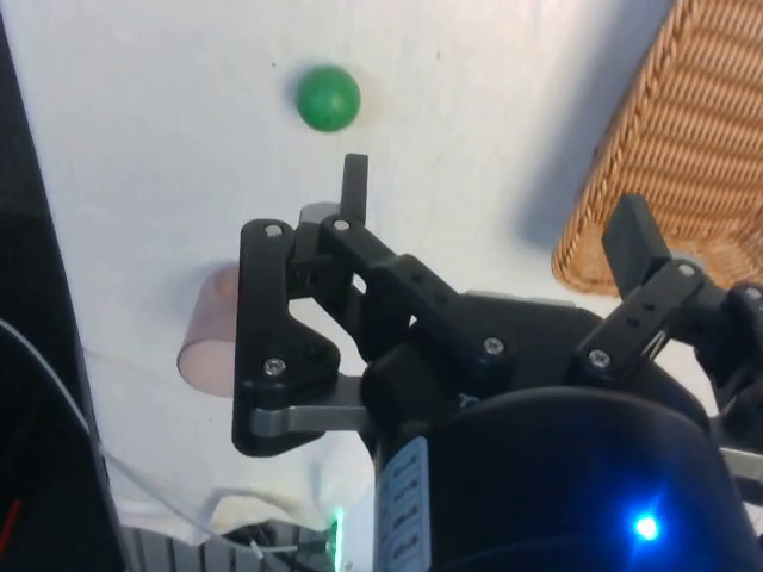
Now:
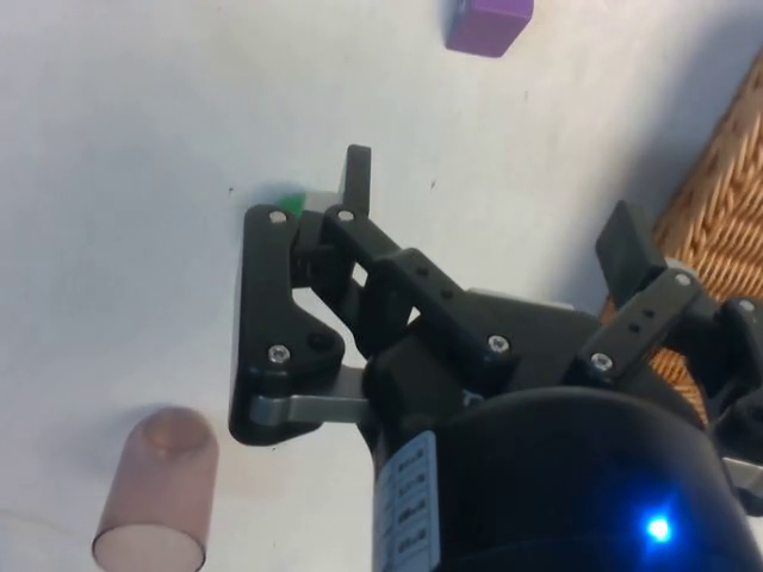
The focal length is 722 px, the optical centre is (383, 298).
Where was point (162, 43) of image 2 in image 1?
out of view
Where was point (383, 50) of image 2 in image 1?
out of view
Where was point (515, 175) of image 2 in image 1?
[507, 47]
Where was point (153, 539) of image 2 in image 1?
[222, 355]
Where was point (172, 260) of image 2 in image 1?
[229, 131]
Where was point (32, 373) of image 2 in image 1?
[124, 233]
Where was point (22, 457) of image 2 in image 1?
[117, 309]
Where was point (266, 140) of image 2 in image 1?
[300, 22]
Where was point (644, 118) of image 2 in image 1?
out of view
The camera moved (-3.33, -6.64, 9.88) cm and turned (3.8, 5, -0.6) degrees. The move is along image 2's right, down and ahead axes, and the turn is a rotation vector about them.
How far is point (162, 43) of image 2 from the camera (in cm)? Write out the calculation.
Same point in image 1: out of view, so can't triangulate
Estimated depth ≈ 35.7 cm
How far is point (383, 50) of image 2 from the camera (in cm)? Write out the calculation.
Same point in image 1: out of view, so can't triangulate
Estimated depth ≈ 36.3 cm
